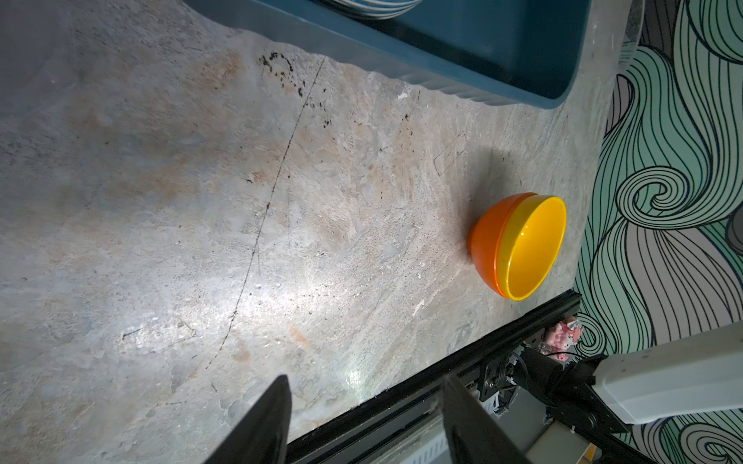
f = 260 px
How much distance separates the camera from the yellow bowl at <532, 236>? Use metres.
roughly 0.318 m
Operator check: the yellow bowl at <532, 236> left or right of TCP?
right
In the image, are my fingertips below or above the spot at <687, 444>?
above
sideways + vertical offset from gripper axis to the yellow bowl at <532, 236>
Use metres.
0.207 m right and 0.052 m down
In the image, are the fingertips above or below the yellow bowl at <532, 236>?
below
